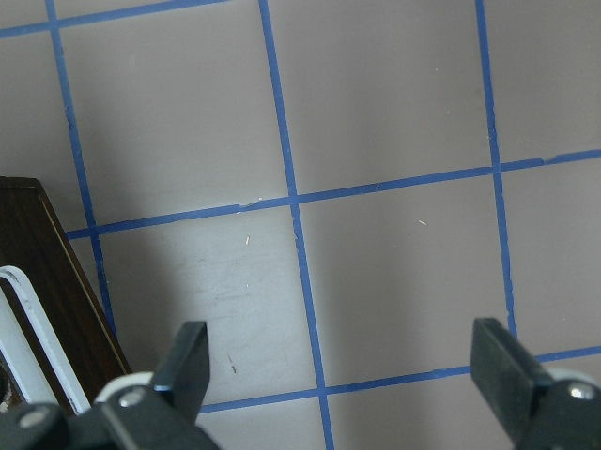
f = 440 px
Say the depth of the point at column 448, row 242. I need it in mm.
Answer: roughly 512 millimeters
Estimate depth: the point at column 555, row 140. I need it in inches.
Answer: roughly 19.7 inches
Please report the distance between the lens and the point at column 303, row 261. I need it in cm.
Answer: roughly 51.4 centimeters
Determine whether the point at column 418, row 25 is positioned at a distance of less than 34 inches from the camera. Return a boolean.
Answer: true
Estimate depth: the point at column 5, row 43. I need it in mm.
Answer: roughly 485 millimeters
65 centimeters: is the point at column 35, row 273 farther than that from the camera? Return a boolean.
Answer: false
